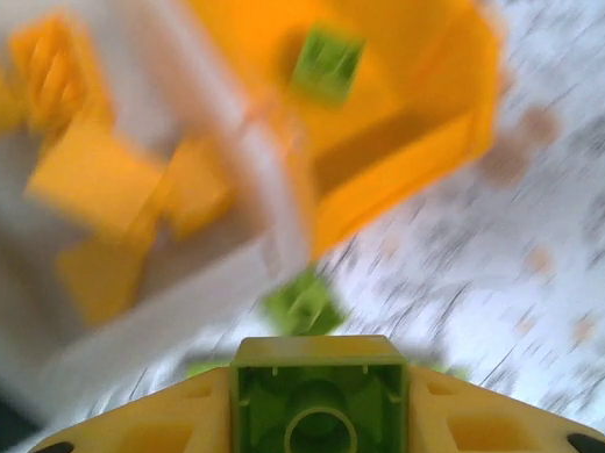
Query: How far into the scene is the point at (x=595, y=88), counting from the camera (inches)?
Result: about 12 inches
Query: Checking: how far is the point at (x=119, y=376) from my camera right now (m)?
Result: about 0.18 metres
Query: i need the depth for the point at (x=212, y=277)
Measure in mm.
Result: about 186 millimetres
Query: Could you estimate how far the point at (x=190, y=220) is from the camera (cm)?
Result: about 21 centimetres
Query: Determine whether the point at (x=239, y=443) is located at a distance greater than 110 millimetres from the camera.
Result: no
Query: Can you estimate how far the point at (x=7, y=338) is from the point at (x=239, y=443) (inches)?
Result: about 5 inches
